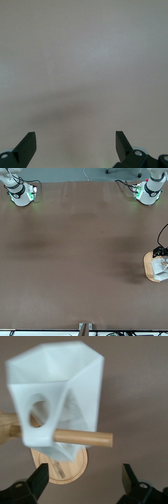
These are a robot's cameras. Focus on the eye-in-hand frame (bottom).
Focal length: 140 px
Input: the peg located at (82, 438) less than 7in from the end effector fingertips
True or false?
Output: true
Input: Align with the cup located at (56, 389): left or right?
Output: left
